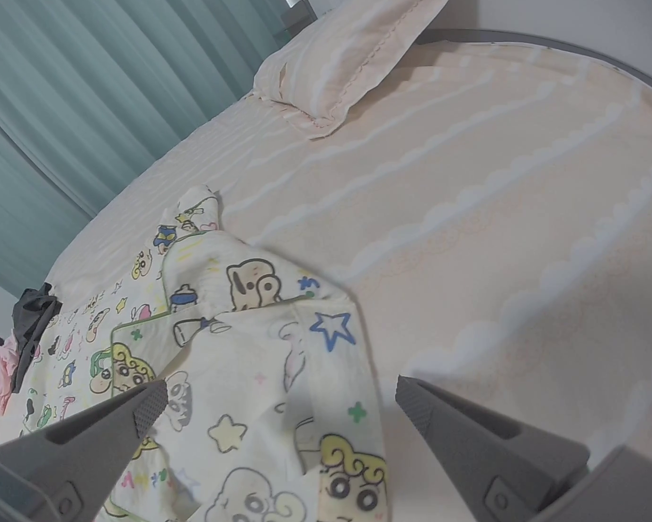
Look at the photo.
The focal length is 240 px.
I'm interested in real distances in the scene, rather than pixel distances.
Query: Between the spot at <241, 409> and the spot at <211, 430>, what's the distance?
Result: 27 mm
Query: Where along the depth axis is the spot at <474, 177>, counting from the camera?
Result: 169 mm
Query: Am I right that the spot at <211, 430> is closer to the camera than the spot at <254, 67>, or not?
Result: yes
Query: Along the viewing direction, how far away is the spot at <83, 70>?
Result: 666 mm
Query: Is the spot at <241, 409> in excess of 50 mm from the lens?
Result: yes
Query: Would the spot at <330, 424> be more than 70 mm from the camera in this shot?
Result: yes
